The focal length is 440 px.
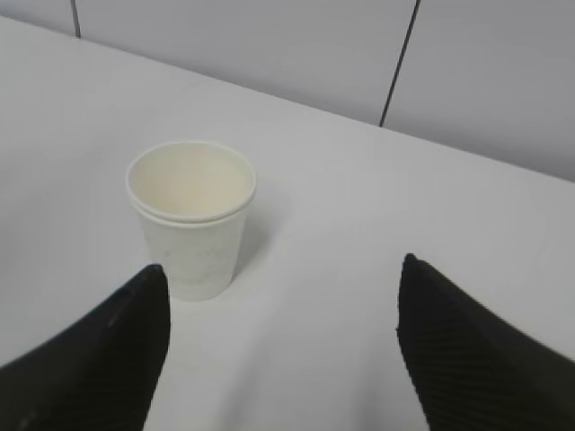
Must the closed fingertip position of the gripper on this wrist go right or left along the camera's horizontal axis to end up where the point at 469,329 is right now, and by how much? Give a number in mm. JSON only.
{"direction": "right", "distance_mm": 35}

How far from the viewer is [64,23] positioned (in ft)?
1.93

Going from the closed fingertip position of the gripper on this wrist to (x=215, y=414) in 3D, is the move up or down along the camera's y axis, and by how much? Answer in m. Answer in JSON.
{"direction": "down", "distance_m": 0.090}

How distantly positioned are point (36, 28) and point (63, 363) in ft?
2.09

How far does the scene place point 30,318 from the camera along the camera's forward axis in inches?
10.55

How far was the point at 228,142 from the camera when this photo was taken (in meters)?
0.44

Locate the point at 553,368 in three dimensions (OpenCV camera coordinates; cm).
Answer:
(4.3, 2.7, 7.2)

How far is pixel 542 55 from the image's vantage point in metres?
0.42

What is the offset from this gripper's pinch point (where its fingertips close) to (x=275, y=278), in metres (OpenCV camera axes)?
(-0.009, 0.031, 0.193)

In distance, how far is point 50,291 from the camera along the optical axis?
284mm

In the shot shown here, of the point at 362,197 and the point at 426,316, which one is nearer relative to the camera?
the point at 426,316

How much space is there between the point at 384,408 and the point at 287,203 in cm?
17.9

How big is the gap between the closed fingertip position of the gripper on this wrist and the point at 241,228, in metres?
0.15

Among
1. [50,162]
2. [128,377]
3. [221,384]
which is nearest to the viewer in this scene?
[128,377]

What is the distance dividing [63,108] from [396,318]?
0.38m

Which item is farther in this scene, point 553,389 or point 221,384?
point 221,384

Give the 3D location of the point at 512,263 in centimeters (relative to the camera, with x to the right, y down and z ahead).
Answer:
(17.9, 5.2, 35.6)

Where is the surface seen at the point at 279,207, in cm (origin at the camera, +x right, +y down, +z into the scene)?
(-0.8, 0.7, 37.3)

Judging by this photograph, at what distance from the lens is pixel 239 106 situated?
0.49 m

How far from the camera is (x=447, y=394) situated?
9.2cm

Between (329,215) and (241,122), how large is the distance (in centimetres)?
16.0

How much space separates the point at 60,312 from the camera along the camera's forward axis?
0.898 feet

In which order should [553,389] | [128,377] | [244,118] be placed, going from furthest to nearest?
1. [244,118]
2. [128,377]
3. [553,389]

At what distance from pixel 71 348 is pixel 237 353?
200mm

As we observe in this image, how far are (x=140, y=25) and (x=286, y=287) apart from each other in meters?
0.40

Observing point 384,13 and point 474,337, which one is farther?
point 384,13

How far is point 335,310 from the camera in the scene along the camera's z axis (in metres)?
0.30
